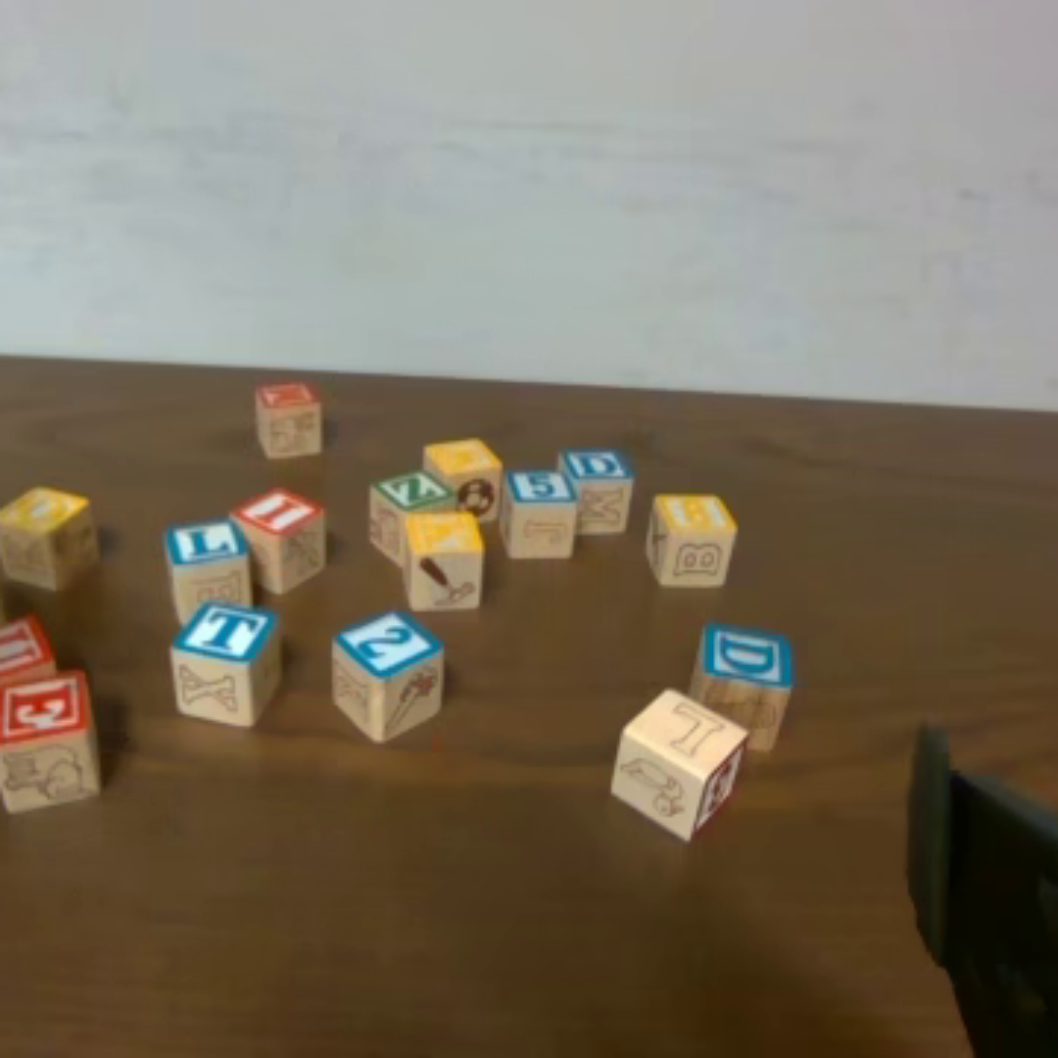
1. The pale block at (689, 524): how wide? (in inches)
Probably around 1.4 inches.
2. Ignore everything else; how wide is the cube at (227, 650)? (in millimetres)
About 40 millimetres.
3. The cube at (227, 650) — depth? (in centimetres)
I'd say 33.2 centimetres.
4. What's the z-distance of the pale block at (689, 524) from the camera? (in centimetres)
Somewhere near 41.8 centimetres.
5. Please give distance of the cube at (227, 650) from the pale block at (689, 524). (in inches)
8.2 inches
